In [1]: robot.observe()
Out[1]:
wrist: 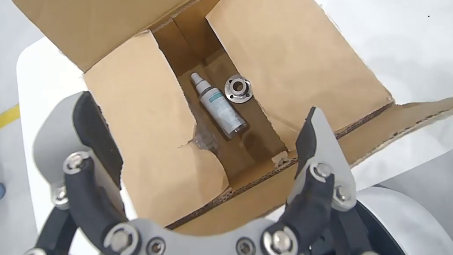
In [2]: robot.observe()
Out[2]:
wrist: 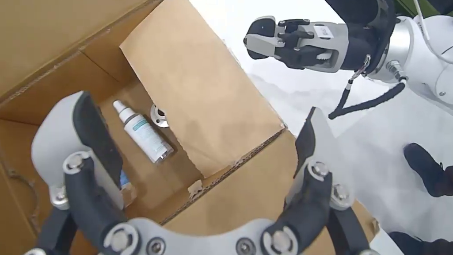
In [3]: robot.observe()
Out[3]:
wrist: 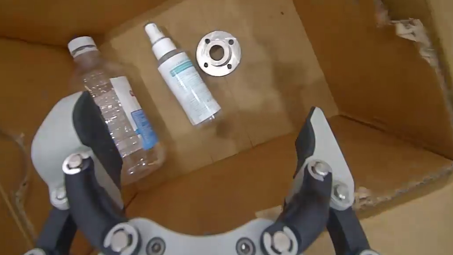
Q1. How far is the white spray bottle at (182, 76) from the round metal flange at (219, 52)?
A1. That's roughly 2.4 in.

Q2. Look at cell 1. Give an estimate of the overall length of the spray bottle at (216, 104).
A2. 5.6 in or so.

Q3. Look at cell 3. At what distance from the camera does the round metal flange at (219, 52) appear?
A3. 10.6 in from the camera.

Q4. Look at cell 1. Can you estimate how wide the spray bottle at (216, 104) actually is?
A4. 1.6 in

